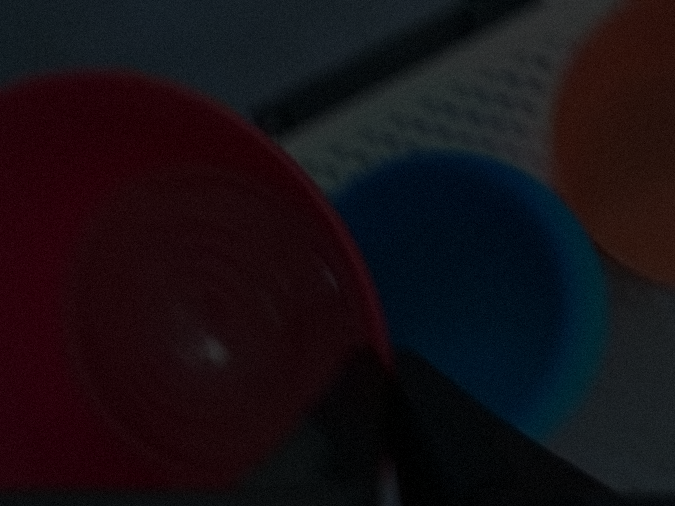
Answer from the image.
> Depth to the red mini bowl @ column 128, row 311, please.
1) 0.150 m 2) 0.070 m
1)
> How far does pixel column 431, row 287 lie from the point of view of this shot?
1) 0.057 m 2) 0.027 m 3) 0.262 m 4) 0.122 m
3)
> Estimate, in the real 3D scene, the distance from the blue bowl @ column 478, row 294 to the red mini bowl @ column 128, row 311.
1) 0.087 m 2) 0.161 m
2)
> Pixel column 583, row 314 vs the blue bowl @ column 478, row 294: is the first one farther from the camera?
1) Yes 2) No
2)
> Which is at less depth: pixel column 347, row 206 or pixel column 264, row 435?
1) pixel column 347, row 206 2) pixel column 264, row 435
2)
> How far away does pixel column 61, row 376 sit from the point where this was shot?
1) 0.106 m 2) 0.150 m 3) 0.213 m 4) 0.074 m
2)
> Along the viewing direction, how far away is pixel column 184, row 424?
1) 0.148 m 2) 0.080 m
1)
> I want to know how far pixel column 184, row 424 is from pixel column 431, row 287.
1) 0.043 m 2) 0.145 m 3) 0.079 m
2)
